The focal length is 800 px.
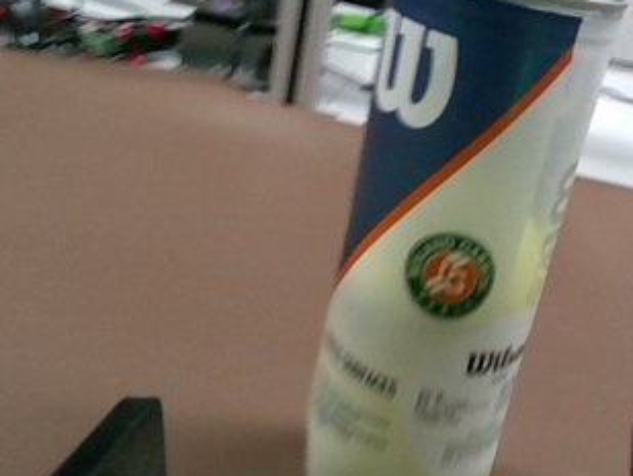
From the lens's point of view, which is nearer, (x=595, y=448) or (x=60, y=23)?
(x=595, y=448)

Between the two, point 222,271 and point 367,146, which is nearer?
point 367,146

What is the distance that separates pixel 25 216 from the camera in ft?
1.603

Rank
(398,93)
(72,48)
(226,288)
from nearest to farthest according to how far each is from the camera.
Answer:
(398,93)
(226,288)
(72,48)

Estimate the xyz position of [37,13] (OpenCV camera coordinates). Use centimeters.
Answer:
(-28.4, -23.3, 85.2)

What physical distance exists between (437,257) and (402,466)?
0.082 metres

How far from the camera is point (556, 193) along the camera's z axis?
242 millimetres

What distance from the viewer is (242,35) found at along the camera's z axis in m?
0.796

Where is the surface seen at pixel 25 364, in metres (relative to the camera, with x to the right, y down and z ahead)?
(-0.122, 0.052, 0.370)

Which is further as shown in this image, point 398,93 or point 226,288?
point 226,288

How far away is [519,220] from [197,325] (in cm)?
21.6

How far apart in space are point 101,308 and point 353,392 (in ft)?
0.589

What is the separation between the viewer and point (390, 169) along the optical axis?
0.245 metres

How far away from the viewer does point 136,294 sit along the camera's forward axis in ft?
1.415

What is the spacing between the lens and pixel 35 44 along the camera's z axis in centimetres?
80.5

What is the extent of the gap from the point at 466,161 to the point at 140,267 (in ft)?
0.874

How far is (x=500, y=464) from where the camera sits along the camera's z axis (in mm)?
350

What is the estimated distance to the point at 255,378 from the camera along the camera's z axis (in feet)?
1.256

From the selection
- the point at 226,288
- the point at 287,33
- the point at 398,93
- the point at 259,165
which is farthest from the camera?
the point at 287,33

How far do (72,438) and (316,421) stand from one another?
9.9cm

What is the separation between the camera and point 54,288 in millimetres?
425

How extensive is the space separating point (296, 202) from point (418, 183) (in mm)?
326

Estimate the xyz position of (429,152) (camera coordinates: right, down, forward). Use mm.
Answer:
(33, -25, 233)
